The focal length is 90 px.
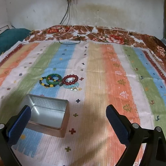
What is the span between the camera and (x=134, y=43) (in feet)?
2.421

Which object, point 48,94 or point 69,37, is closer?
point 48,94

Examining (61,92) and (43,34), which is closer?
(61,92)

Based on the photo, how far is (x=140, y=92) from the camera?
362 millimetres

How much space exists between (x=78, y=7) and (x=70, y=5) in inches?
3.66

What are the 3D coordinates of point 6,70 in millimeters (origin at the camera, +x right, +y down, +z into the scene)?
(-464, -73, 437)

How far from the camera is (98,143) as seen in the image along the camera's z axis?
0.722 ft

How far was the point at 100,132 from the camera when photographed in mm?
244

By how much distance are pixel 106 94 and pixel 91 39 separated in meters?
0.583

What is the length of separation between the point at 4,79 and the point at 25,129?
0.336 m

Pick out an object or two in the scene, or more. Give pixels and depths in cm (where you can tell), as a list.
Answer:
- red bead bracelet (70, 79)
- floral sheet (113, 37): 78.4 cm
- green bangle (53, 78)

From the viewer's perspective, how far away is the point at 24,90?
342 millimetres

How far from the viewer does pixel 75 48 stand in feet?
2.072

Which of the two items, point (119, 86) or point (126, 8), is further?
point (126, 8)

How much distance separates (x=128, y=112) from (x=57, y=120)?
0.789 feet

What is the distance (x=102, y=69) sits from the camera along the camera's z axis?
1.514ft

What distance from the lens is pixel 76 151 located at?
19.8 centimetres

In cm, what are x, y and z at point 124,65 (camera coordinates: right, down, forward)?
(24.2, -9.5, 50.3)
